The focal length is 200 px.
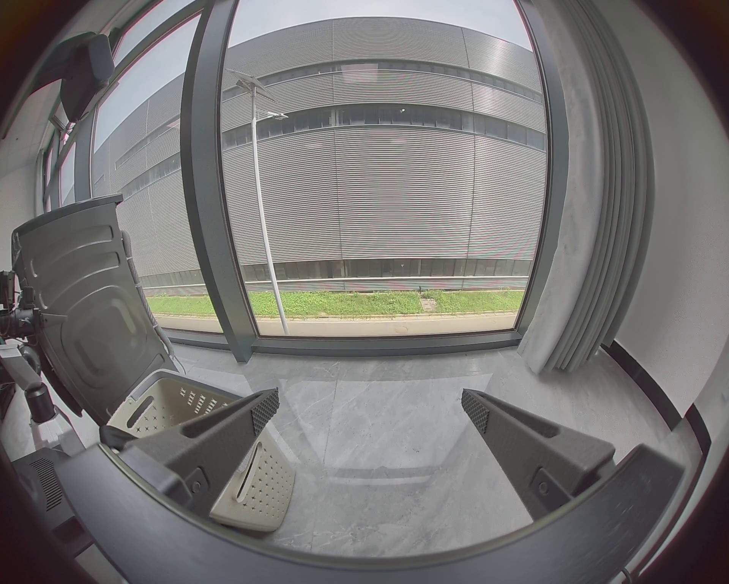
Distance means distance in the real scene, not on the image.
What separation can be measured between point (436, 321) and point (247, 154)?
111.8 cm

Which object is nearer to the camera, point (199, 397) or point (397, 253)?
point (199, 397)

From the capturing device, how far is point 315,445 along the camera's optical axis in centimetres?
53.3

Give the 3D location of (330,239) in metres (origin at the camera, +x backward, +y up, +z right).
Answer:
(-0.776, 0.211, -0.139)

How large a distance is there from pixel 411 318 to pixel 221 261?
0.892 m

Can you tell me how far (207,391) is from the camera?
345mm

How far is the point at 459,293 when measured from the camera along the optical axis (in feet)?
2.864

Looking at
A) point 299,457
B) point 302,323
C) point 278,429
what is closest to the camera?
point 299,457

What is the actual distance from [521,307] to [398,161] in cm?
94.8

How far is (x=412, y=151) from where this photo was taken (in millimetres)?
623

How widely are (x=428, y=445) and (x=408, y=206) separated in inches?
33.15

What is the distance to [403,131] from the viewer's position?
1.933 feet

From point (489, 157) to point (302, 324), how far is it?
44.11 inches

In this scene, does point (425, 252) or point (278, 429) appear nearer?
point (278, 429)

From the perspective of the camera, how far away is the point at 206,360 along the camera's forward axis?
857 mm

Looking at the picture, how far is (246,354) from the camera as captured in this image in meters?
0.868

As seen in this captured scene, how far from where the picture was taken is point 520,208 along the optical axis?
27.13 inches

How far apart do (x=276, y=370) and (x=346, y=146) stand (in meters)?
0.978

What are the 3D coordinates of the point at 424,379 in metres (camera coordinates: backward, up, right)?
(-0.773, -0.369, 0.250)

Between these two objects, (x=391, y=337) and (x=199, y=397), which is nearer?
(x=199, y=397)

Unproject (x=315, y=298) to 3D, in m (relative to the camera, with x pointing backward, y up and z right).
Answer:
(-0.894, -0.032, -0.227)

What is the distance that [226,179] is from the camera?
2.153 ft

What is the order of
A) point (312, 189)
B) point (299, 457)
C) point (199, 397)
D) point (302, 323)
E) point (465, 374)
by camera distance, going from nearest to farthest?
point (199, 397) → point (299, 457) → point (312, 189) → point (465, 374) → point (302, 323)
